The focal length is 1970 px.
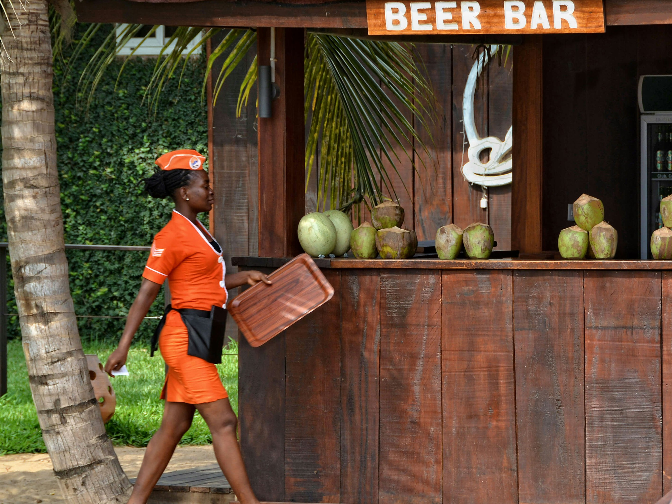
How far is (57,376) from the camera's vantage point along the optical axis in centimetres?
941

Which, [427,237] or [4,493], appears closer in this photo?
[4,493]

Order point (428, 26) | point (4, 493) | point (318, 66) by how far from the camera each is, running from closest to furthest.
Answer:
point (428, 26) → point (4, 493) → point (318, 66)

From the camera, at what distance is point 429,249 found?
40.7 feet

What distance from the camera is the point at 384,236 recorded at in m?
9.26

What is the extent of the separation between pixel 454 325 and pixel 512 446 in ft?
1.99

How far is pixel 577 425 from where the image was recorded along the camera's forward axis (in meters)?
8.75

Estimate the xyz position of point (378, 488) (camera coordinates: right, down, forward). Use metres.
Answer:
(0.20, 1.09, 9.10)

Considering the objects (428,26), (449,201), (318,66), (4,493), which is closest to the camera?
(428,26)

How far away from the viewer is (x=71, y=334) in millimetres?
9562

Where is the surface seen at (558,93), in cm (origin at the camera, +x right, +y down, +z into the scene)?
(166, -118, 1465)

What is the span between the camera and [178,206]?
8.87m

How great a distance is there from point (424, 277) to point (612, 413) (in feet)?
3.45

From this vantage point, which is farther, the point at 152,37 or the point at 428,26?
the point at 152,37

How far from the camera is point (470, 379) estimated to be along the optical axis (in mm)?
8926

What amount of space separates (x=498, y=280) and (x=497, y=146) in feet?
33.9

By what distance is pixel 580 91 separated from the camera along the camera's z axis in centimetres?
1489

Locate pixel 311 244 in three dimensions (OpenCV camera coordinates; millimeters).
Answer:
(-117, -37, 9277)

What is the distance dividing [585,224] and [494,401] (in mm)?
1003

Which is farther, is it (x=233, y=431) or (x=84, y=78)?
(x=84, y=78)

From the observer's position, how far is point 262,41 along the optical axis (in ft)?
30.9

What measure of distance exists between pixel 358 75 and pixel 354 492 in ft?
14.4

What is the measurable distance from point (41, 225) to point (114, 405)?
3.78 meters
